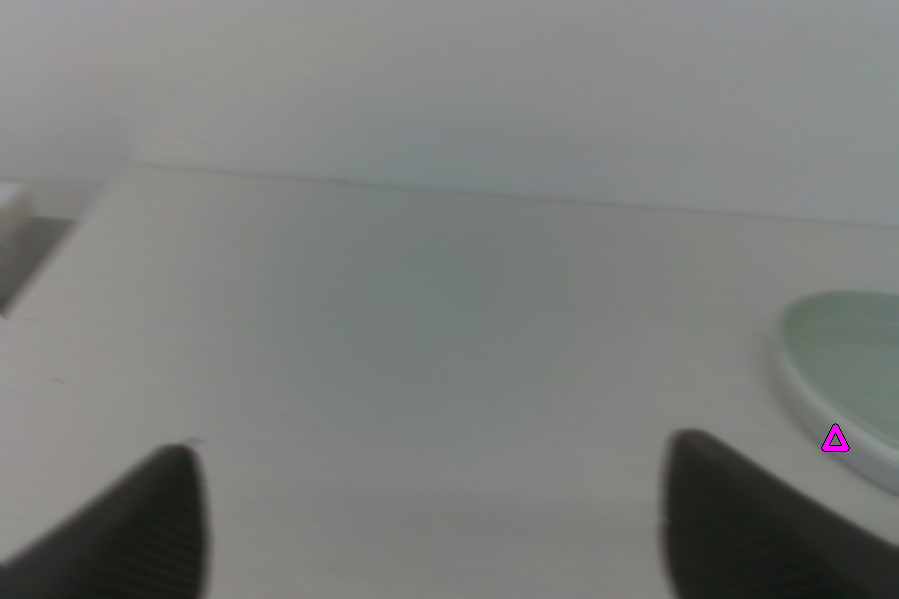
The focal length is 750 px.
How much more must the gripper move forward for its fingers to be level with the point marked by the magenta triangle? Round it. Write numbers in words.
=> twenty-three centimetres
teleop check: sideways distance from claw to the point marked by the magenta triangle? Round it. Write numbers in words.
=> right by twenty-one centimetres
